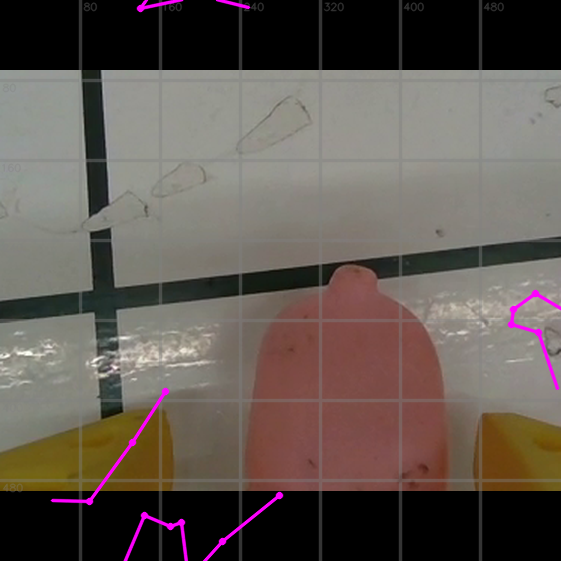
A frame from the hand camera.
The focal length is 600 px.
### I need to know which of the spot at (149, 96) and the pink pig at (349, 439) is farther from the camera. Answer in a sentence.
Of the spot at (149, 96) and the pink pig at (349, 439), the one sitting further away is the spot at (149, 96).

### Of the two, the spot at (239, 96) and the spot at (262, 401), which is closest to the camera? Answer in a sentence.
Between the spot at (239, 96) and the spot at (262, 401), the lens is nearest to the spot at (262, 401).

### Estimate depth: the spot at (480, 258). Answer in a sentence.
Relative to the camera, the spot at (480, 258) sits at a depth of 0.111 metres.

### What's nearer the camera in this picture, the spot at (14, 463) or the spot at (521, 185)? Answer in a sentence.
Comparing how far the spot at (14, 463) and the spot at (521, 185) are from the camera, the nearer is the spot at (14, 463).

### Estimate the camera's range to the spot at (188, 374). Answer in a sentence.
The camera is separated from the spot at (188, 374) by 0.110 metres.

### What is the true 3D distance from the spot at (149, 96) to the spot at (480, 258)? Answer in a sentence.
The distance from the spot at (149, 96) to the spot at (480, 258) is 0.071 metres.

